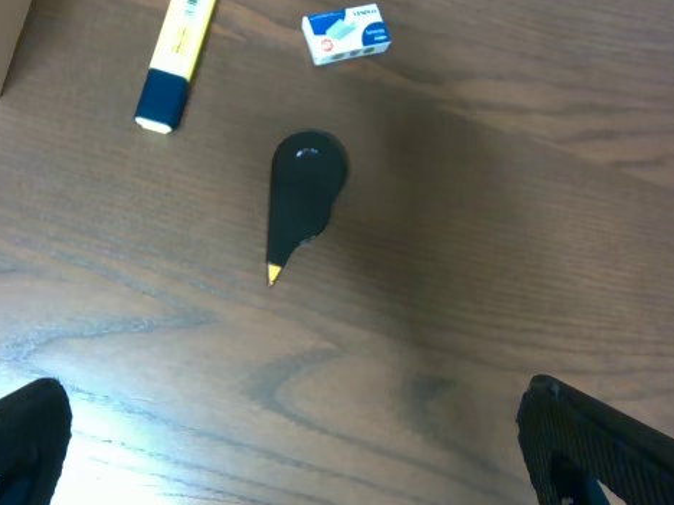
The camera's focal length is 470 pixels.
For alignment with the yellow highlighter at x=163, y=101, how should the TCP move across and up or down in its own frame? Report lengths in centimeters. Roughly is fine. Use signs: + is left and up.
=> 8, 3
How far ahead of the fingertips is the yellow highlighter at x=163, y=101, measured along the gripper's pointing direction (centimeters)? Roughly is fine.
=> 22
